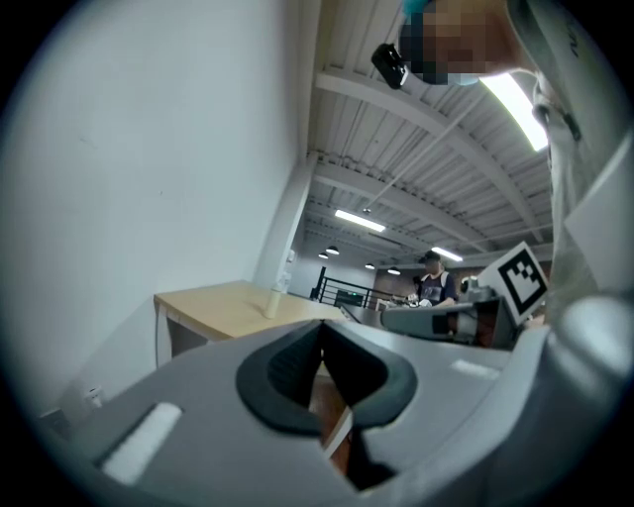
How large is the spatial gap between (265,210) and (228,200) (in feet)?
2.291

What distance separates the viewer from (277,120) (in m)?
0.965

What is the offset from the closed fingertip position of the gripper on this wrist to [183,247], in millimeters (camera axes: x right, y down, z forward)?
(-630, -53, 443)

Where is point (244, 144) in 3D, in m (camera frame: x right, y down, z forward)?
(-0.441, -0.613, 0.732)

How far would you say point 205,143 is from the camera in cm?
46.9

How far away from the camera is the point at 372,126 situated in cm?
149.2

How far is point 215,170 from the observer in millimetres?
604

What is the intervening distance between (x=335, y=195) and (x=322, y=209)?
0.795 meters

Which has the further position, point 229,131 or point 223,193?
point 223,193

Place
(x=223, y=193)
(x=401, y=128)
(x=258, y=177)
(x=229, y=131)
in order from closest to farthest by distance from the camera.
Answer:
(x=229, y=131) < (x=223, y=193) < (x=258, y=177) < (x=401, y=128)

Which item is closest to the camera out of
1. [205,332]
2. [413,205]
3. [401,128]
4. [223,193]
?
[205,332]

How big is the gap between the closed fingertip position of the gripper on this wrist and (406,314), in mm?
98

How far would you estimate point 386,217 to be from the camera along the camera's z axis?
3659mm

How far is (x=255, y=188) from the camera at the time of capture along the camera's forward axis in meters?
1.095

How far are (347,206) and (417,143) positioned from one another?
2.378 metres

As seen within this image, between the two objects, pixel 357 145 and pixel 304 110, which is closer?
pixel 304 110

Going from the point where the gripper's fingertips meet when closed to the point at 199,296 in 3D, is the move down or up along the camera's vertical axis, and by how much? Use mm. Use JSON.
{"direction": "down", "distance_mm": 201}

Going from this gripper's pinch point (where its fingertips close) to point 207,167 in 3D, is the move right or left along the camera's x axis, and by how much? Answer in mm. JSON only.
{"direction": "left", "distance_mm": 517}

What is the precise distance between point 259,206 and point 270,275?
94.2cm

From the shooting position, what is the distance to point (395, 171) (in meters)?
2.111

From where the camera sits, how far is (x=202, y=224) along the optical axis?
64.6 cm

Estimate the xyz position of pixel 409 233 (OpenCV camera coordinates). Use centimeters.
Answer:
(275.3, -41.5, 409.8)

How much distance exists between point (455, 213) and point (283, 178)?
10.923ft

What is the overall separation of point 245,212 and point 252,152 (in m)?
0.448

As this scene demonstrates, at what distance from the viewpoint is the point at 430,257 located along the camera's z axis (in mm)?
1313

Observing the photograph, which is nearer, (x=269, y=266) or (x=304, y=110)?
(x=304, y=110)

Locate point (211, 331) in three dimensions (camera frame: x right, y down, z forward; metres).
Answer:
(-0.393, 0.311, 0.438)
